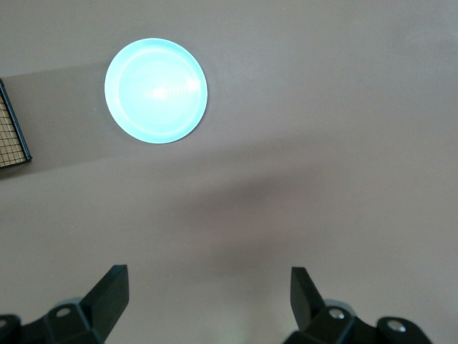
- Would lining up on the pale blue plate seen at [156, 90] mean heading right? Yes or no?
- No.
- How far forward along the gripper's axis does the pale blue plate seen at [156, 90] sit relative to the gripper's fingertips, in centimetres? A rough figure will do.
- Approx. 38 cm.
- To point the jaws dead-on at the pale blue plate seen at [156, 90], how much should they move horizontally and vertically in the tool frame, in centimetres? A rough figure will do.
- 13 cm left, 17 cm up.
